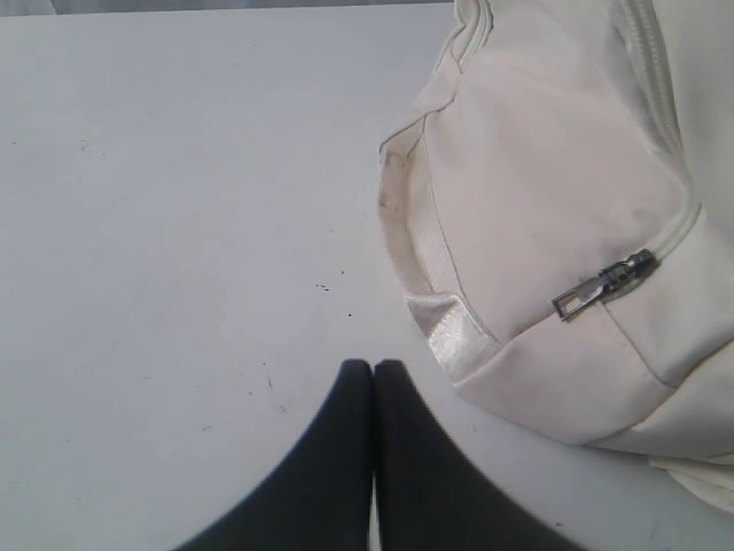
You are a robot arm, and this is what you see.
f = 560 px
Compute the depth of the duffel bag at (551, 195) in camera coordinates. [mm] Roughly 252 millimetres
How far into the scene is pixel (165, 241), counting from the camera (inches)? Roughly 14.2 inches
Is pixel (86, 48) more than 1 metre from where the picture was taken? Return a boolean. False
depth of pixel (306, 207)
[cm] Roughly 38.2 centimetres
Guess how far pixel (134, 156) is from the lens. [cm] Roughly 43.7 centimetres
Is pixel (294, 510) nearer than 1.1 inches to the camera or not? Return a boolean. False
